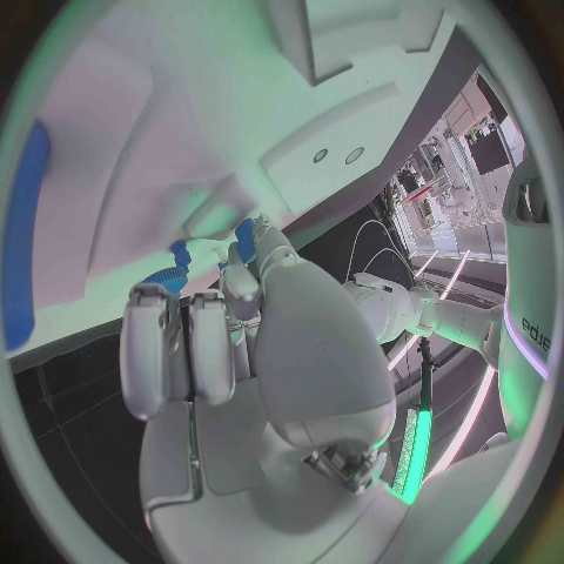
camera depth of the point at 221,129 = 57 millimeters
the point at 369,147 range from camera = 124 millimeters
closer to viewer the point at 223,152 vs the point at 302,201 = The point at 223,152
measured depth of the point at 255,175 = 100 millimeters
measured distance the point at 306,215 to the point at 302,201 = 86 millimeters
